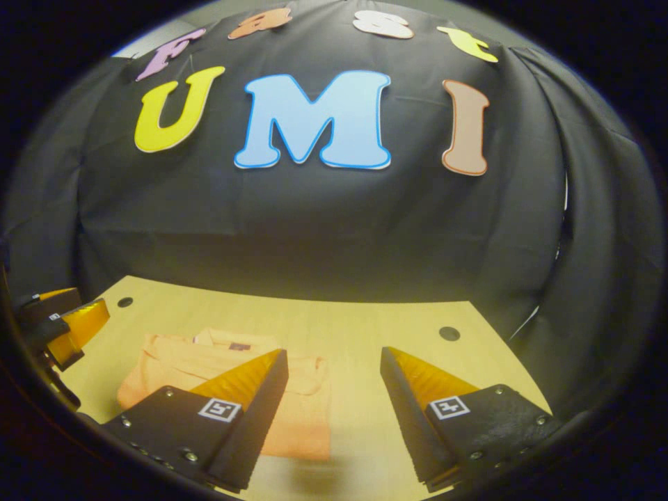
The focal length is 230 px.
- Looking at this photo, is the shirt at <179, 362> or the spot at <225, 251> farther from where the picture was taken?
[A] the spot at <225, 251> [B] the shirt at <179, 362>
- A
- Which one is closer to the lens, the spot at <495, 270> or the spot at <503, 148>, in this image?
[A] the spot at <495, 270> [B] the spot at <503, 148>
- B
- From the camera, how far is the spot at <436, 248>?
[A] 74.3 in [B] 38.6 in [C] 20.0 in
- C
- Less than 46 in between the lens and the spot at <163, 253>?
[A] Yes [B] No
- A
